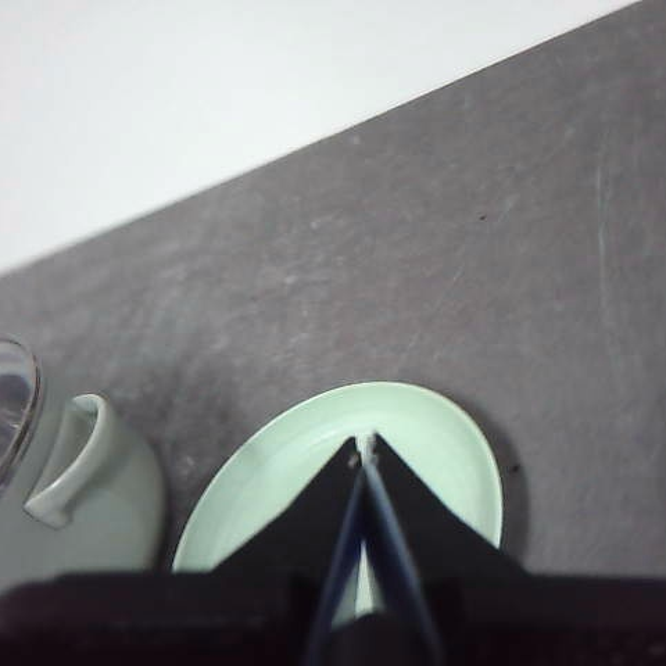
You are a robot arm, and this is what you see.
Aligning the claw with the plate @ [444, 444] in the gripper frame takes 1.9 in right and 4.9 in down.
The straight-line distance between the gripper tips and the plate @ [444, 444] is 9.6 in.
